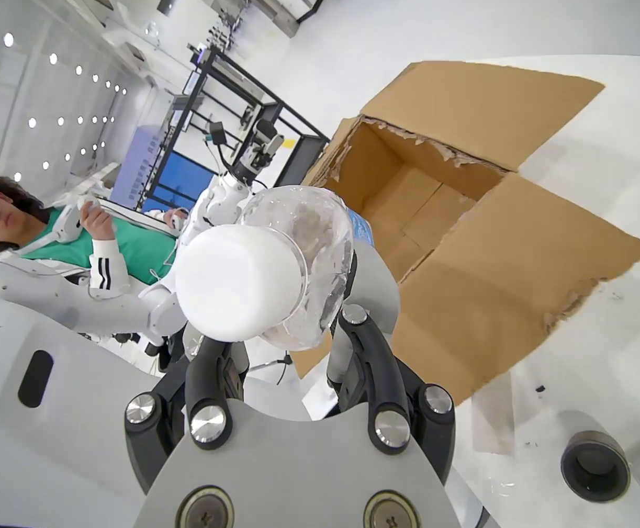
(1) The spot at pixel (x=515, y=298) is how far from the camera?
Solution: About 0.21 m from the camera.
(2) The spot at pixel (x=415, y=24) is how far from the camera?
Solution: About 1.72 m from the camera.
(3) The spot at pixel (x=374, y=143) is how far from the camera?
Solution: About 0.49 m from the camera.
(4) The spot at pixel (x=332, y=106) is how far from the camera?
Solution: About 2.28 m from the camera.
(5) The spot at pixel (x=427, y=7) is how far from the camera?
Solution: About 1.67 m from the camera.
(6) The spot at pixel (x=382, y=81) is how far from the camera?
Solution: About 1.82 m from the camera.
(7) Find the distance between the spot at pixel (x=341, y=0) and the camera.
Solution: Its depth is about 2.91 m.
